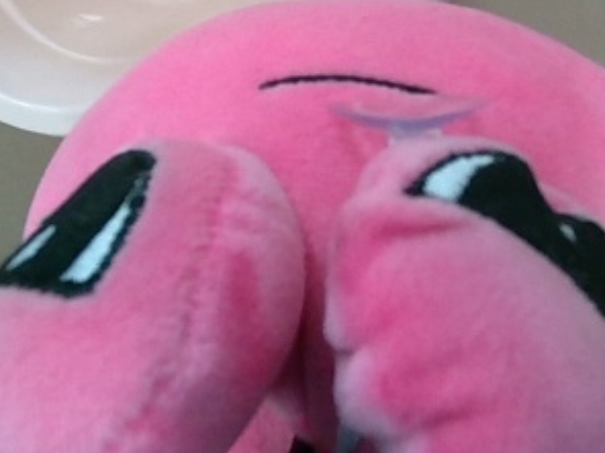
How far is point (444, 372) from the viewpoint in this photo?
87mm

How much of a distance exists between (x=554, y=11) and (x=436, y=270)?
361 millimetres

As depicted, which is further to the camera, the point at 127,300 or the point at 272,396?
the point at 272,396

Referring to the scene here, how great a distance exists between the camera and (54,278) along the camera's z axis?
95mm

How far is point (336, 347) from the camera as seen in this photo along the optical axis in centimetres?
9.8

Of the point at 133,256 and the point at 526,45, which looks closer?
the point at 133,256

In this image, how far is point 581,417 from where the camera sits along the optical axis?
8.2cm

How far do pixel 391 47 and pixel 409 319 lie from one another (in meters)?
0.06

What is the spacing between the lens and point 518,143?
0.441ft

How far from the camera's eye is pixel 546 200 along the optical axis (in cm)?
10.2

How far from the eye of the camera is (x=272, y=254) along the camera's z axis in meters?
0.10

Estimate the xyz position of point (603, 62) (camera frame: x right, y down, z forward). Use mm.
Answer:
(168, -91, 417)

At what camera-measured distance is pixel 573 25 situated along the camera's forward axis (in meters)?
0.41

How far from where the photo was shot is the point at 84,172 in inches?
5.59

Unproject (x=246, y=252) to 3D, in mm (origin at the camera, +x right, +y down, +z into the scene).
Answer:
(-7, 3, 99)

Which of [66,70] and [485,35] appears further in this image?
[66,70]

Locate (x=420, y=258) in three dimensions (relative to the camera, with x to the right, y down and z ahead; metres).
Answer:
(0.014, 0.004, 0.092)

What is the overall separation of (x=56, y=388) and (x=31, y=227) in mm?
81

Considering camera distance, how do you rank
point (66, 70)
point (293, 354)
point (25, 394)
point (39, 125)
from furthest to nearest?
point (66, 70), point (39, 125), point (293, 354), point (25, 394)

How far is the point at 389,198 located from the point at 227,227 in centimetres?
2.0

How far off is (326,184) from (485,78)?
39mm

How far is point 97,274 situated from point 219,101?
0.157 feet

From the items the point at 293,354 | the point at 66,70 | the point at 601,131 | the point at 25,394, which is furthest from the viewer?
the point at 66,70
